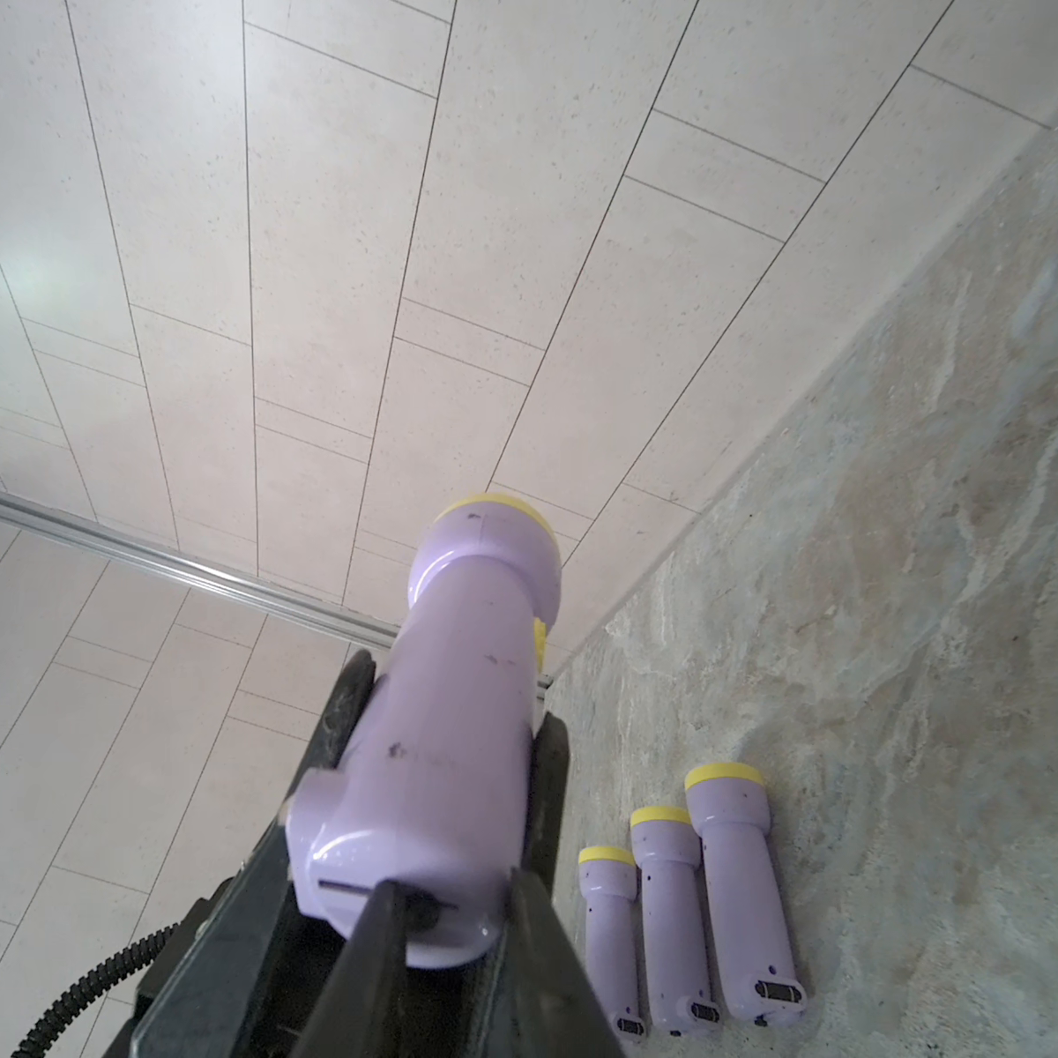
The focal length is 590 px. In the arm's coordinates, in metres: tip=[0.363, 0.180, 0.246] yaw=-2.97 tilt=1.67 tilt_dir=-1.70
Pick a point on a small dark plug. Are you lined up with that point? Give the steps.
Small dark plug: pixel (423, 913)
Spot straight below the gripper: (452, 900)
Error right in the picture ≈ -0.006 m
Error up in the picture ≈ 0.004 m
Picture right, in the arm's axes = (cos(yaw), sin(yaw)) = (cos(-2.97), sin(-2.97)) = (-0.985, -0.171)
Picture up, in the arm's axes = (-sin(yaw), cos(yaw)) = (0.171, -0.985)
Move = error right × picture right + error up × picture up = -0.006 × (-0.985, -0.171) + 0.004 × (0.171, -0.985) = (0.007, -0.003) m
Goal = tip + move = (0.363, 0.180) + (0.007, -0.003) = (0.370, 0.177) m
Distance to move = √(0.007² + (-0.003)²) = 0.008 m
Lined up (within 0.02 m)? 0.008 < 0.02, so yes
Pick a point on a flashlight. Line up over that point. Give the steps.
Flashlight: pixel (454, 715)
Spot straight below the gripper: (452, 900)
Error right in the picture ≈ 0.019 m
Error up in the picture ≈ 0.024 m
Picture right, in the arm's axes = (cos(yaw), sin(yaw)) = (cos(-2.97), sin(-2.97)) = (-0.985, -0.171)
Picture up, in the arm's axes = (-sin(yaw), cos(yaw)) = (0.171, -0.985)
Move = error right × picture right + error up × picture up = 0.019 × (-0.985, -0.171) + 0.024 × (0.171, -0.985) = (-0.015, -0.027) m
Goal = tip + move = (0.363, 0.180) + (-0.015, -0.027) = (0.348, 0.153) m
Distance to move = √((-0.015)² + (-0.027)²) = 0.031 m
Lined up already (within 0.02 m)? 0.031 ≥ 0.02, so no
